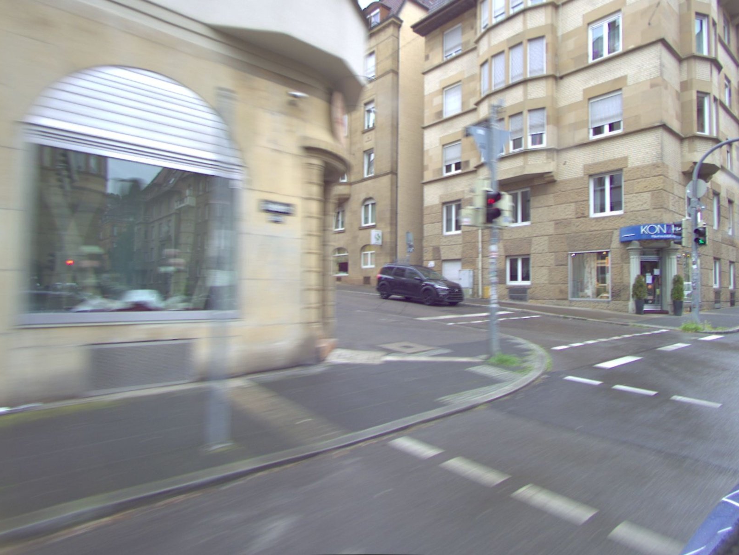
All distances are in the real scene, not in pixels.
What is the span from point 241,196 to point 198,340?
76.4 inches

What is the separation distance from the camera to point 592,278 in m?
20.1

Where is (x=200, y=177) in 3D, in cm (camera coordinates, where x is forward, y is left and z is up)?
(633, 234, 133)

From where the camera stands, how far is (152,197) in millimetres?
5983

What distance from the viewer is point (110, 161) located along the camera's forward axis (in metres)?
5.55

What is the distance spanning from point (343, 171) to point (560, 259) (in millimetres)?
15708

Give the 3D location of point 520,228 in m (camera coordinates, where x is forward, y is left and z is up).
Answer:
(22.21, -7.34, 2.29)

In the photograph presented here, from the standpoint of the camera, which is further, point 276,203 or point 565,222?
point 565,222

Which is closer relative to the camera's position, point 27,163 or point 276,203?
point 27,163

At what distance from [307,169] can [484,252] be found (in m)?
18.2

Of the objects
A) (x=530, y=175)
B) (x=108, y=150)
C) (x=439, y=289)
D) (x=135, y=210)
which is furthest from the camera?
(x=530, y=175)

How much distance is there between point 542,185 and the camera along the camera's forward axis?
21353 mm

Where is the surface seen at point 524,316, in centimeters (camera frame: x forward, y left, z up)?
(1620, -549, -133)

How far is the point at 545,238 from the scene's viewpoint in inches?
834

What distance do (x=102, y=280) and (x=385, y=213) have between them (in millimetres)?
25221

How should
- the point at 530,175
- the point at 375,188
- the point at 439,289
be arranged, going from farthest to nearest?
the point at 375,188 > the point at 530,175 > the point at 439,289

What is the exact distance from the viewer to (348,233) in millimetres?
32795

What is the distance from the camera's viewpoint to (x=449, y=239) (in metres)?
25.6

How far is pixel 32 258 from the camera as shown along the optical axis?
5.11 metres

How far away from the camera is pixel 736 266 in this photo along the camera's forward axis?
24676 millimetres

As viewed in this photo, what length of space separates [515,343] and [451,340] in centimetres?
130

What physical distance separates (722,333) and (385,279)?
1257 centimetres
